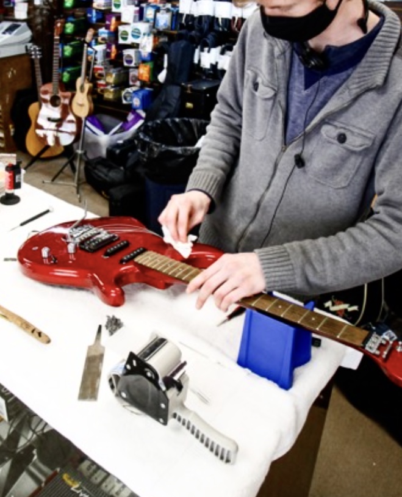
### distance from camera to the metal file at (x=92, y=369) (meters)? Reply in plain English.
Relative to the camera, the metal file at (x=92, y=369) sits at a depth of 1.365 m.

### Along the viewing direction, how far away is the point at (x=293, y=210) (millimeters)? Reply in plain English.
Relative to the camera, the point at (x=293, y=210) sits at a depth of 1516 mm.

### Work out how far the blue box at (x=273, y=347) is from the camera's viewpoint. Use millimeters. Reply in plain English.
The range from the camera to the blue box at (x=273, y=347) is 1350 mm.

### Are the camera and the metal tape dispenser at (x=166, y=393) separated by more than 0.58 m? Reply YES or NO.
YES

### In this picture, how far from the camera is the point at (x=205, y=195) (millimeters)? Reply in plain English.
The distance from the camera to the point at (x=205, y=195) is 1539 mm.

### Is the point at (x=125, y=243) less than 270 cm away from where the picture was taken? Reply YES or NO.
YES

